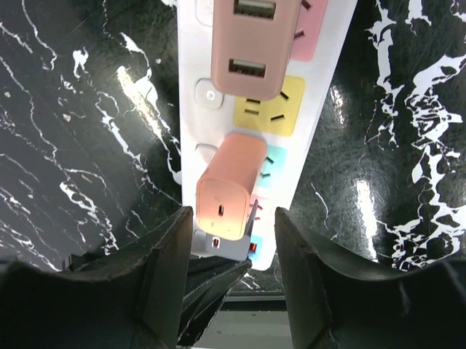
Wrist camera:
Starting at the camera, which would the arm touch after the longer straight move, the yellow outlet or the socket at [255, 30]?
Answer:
The yellow outlet
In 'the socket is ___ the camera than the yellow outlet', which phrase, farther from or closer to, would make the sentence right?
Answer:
Closer to
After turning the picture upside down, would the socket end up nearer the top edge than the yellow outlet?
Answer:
No
